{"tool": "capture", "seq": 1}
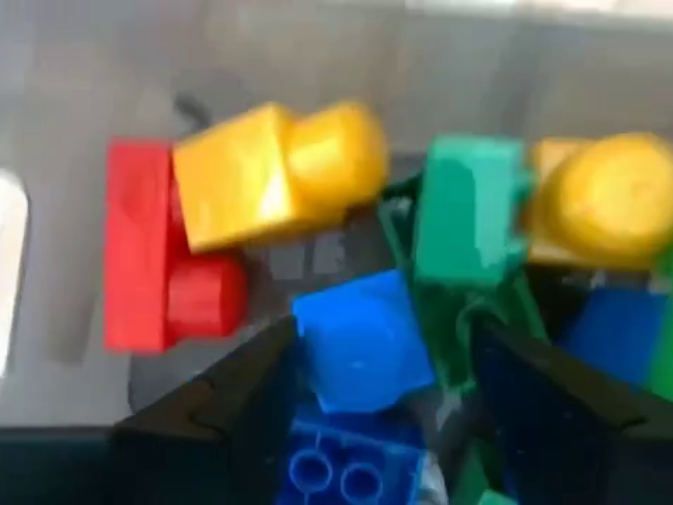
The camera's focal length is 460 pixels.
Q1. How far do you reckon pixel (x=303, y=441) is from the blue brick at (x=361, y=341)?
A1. ~4.5cm

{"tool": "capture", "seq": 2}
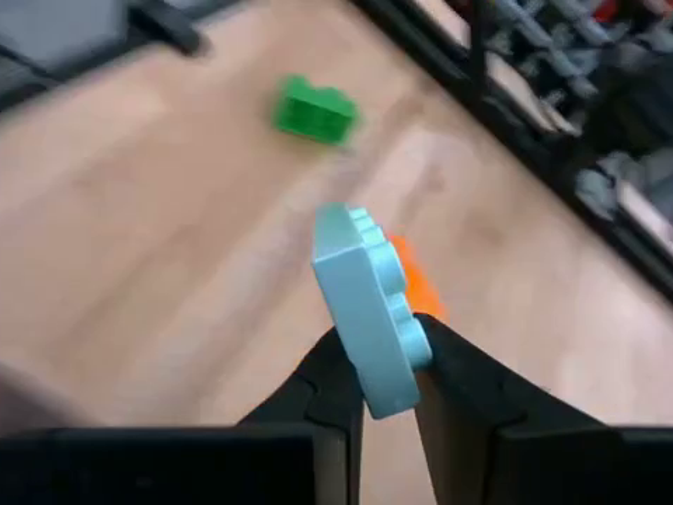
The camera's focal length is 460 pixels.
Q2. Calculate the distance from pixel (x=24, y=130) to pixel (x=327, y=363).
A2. ~26.3cm

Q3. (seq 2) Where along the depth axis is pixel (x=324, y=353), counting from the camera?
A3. ~8.2cm

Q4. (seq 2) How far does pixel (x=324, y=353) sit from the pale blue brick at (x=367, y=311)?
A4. ~1.3cm

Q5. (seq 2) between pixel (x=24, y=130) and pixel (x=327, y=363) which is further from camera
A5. pixel (x=24, y=130)

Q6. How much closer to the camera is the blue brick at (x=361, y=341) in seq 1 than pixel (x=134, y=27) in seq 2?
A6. 22.6cm

